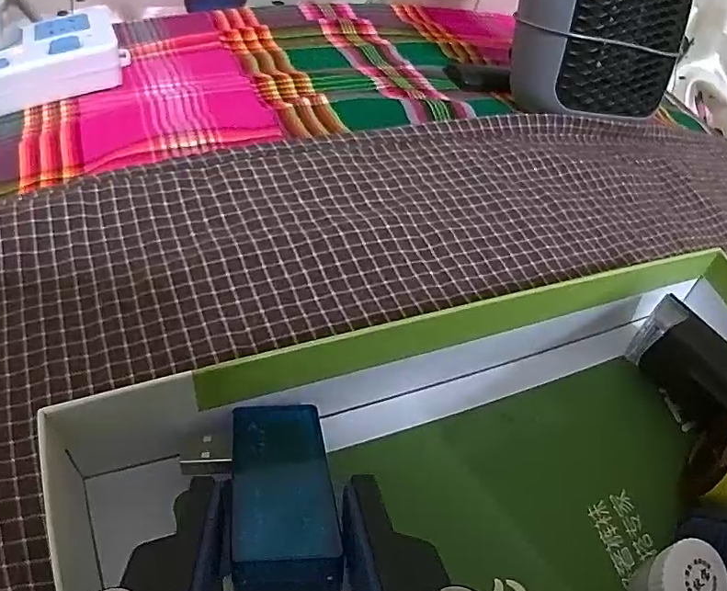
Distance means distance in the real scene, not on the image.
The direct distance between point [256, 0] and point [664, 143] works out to 301 millimeters.
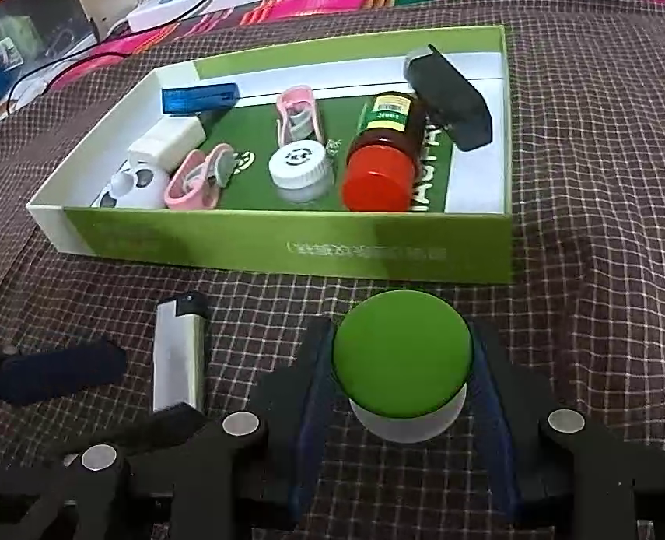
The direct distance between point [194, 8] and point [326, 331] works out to 495 millimeters.
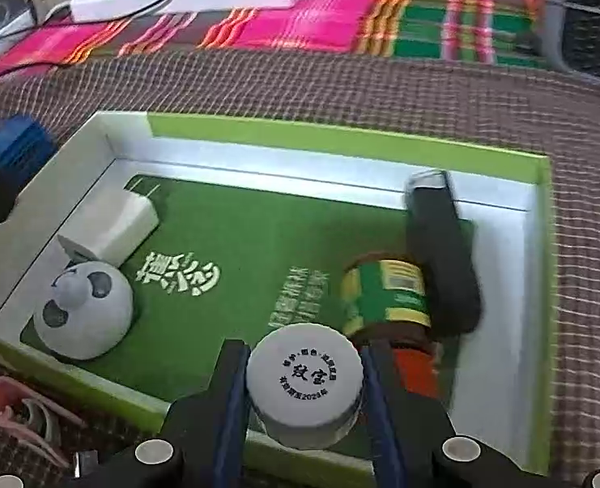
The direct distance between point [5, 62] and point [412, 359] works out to 503 millimeters.
